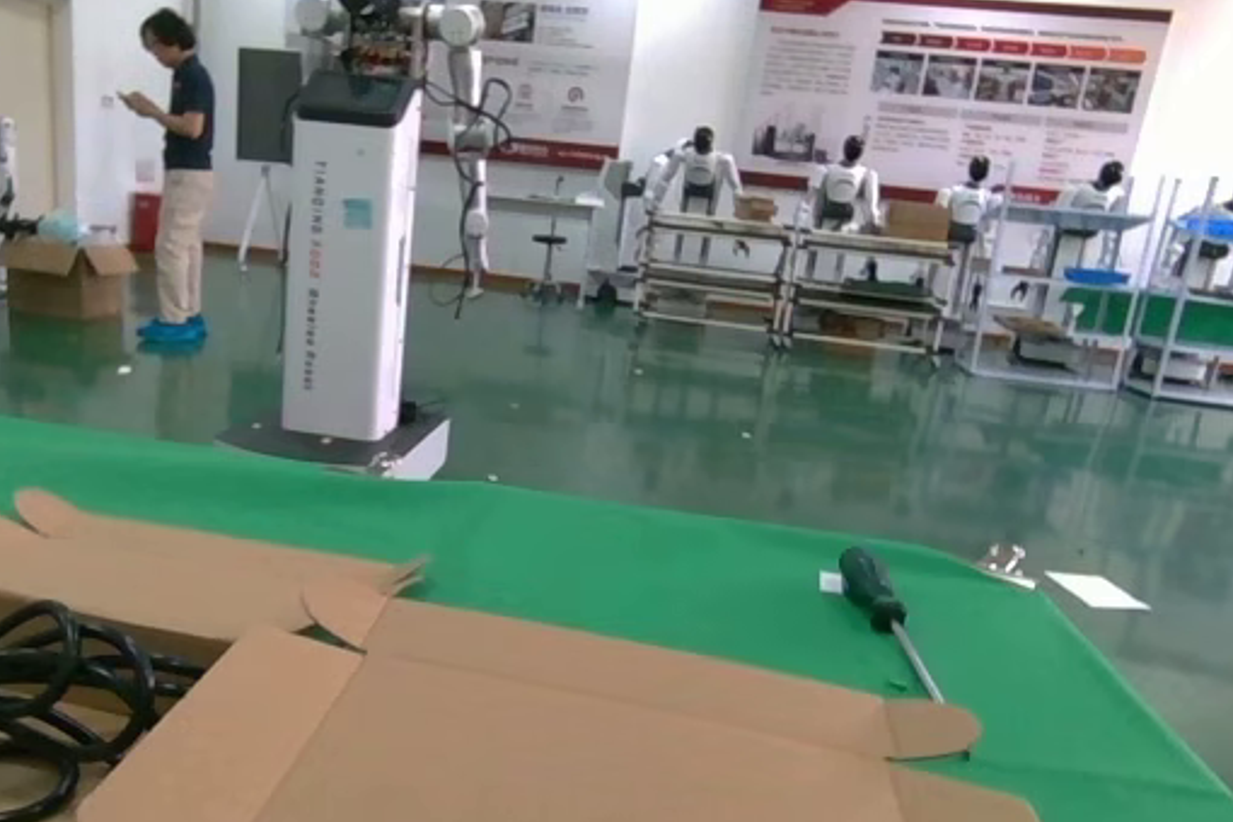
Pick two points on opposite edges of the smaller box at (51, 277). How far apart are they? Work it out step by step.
Real span ≈ 61.8 cm
Endpoints: (9, 274), (127, 285)
Apparent span = √((127 - 9)² + (285 - 274)²) = 119 px
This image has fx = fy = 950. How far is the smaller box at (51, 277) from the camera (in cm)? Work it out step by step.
Distance from the camera = focal length · real span / apparent span = 950 · 61.8 / 119 = 493.4 cm
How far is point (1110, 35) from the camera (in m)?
6.031
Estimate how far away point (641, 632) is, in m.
0.599
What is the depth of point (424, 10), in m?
2.513
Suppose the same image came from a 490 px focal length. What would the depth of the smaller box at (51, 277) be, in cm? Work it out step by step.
Distance from the camera = focal length · real span / apparent span = 490 · 61.8 / 119 = 254.5 cm
